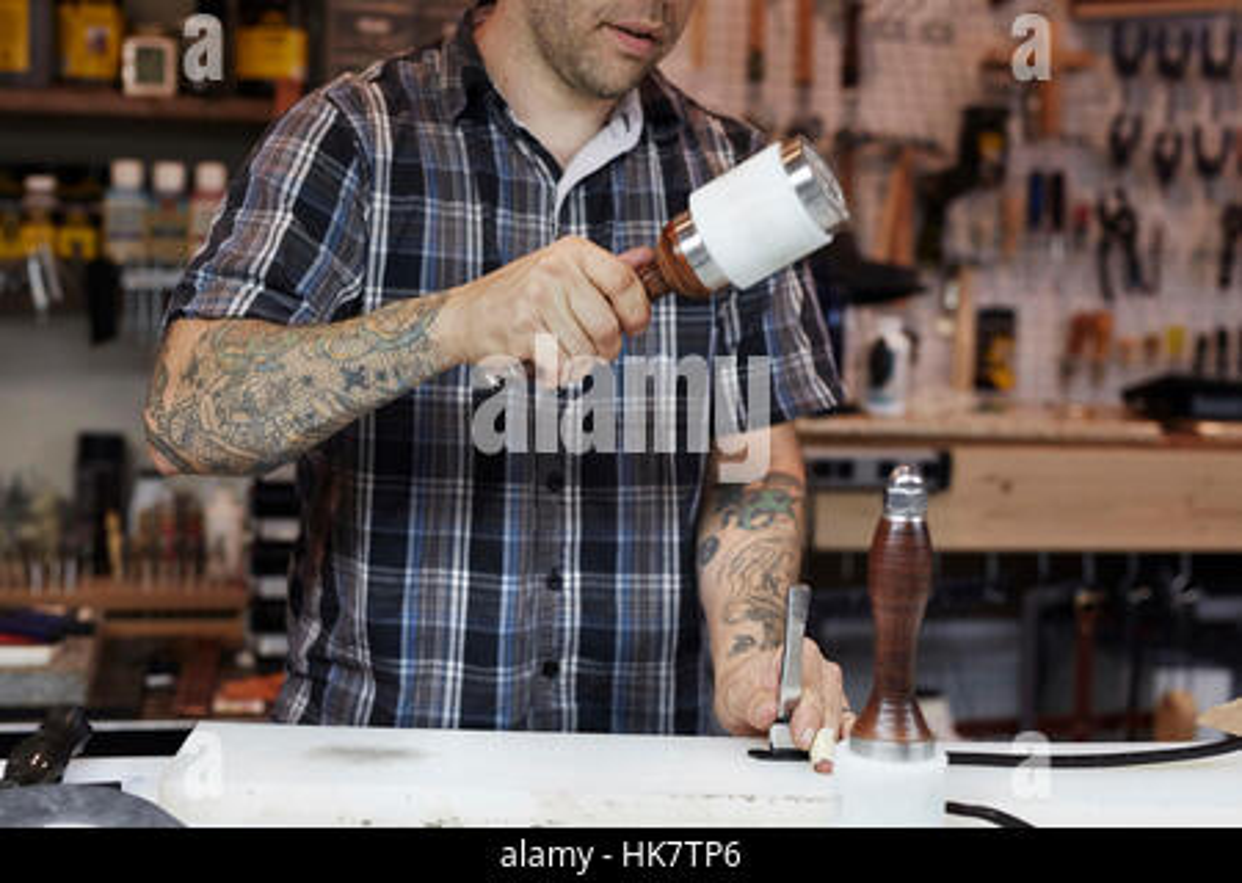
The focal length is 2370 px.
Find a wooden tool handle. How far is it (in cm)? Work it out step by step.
Pixel: (898, 630)
Edge pixels: (890, 740), (903, 520)
Size in pixels = √((903 − 890)² + (740 − 520)²) = 220 px
Actual size ≈ 12.7 cm
Depth = focal length × actual size / size in pixels = 2370 × 12.7 / 220 = 136.8 cm
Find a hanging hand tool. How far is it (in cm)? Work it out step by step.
Pixel: (1119, 238)
Edge pixels: (1113, 299), (1116, 191)
Size in pixels = √((1116 − 1113)² + (299 − 191)²) = 108 px
Actual size ≈ 18.7 cm
Depth = focal length × actual size / size in pixels = 2370 × 18.7 / 108 = 410.4 cm
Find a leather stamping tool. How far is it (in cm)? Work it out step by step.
Pixel: (787, 680)
Edge pixels: (779, 760), (801, 586)
Size in pixels = √((801 − 779)² + (760 − 586)²) = 175 px
Actual size ≈ 11.7 cm
Depth = focal length × actual size / size in pixels = 2370 × 11.7 / 175 = 158.5 cm
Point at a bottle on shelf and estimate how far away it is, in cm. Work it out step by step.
Pixel: (125, 213)
Edge pixels: (122, 266), (125, 161)
Size in pixels = √((125 − 122)² + (266 − 161)²) = 105 px
Actual size ≈ 14.4 cm
Depth = focal length × actual size / size in pixels = 2370 × 14.4 / 105 = 325.0 cm
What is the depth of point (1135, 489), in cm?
340.4
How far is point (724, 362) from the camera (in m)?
1.948
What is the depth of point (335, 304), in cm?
183.0
